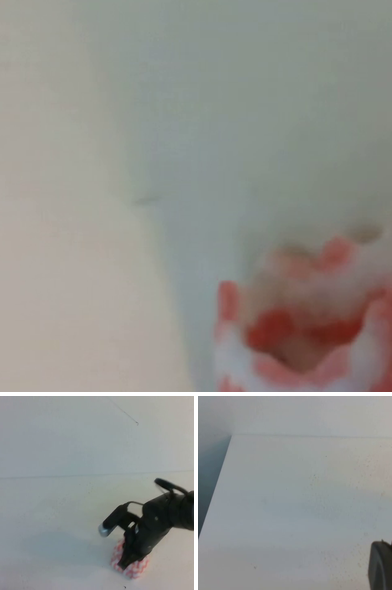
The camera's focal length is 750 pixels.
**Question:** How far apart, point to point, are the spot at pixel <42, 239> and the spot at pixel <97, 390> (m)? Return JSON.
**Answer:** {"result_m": 0.029}

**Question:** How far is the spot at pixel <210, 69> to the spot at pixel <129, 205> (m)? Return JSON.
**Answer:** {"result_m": 0.028}

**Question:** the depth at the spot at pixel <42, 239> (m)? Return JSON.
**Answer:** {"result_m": 0.135}

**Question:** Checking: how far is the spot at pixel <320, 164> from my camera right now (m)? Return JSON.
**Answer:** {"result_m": 0.130}

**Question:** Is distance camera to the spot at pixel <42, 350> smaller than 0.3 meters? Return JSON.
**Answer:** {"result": true}

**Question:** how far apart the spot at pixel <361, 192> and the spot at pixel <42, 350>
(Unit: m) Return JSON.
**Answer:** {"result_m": 0.064}

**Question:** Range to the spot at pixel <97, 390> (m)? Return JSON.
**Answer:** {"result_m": 0.137}

